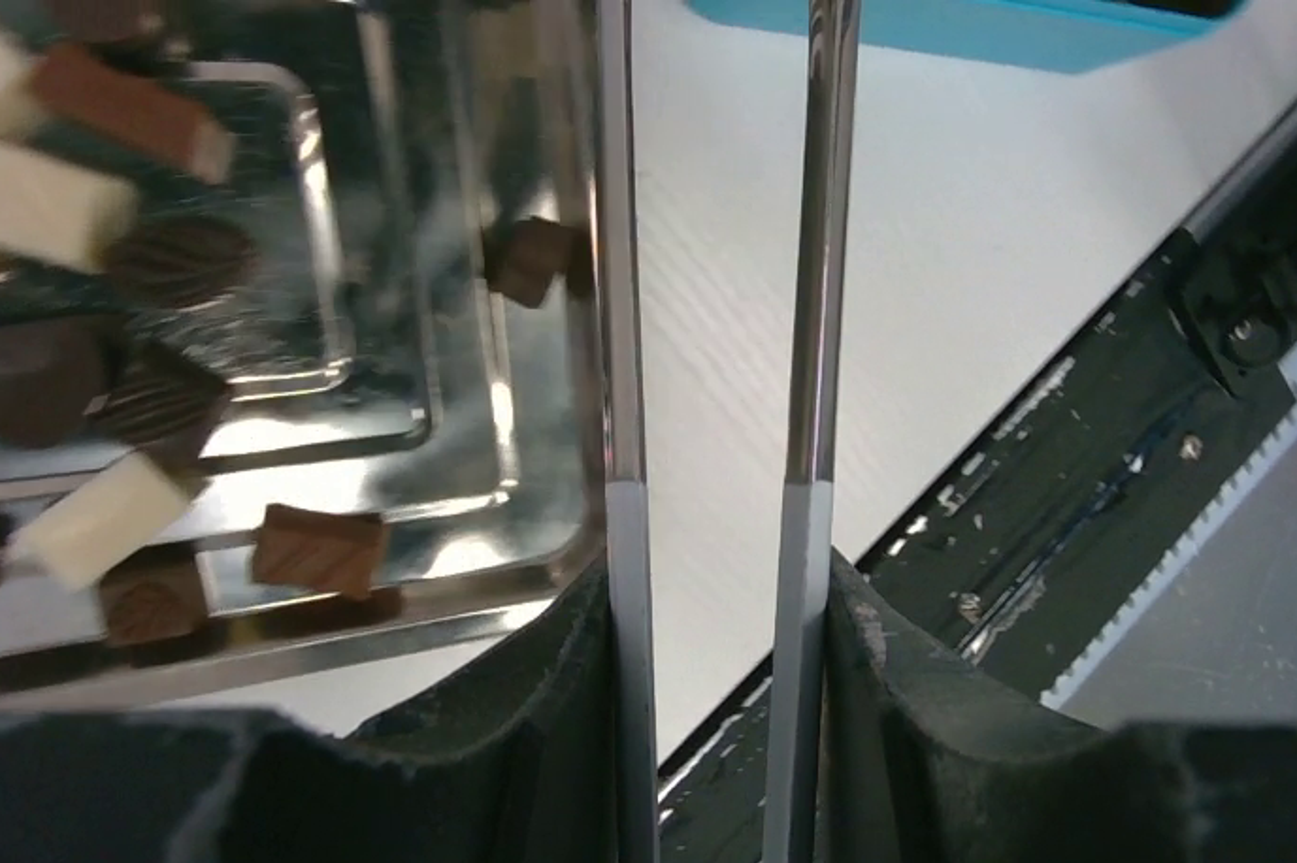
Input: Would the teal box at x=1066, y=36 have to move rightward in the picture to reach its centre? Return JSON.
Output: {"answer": "no"}
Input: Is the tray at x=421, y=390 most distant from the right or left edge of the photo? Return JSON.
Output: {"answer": "right"}
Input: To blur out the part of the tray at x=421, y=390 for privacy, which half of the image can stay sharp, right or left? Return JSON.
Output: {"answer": "right"}
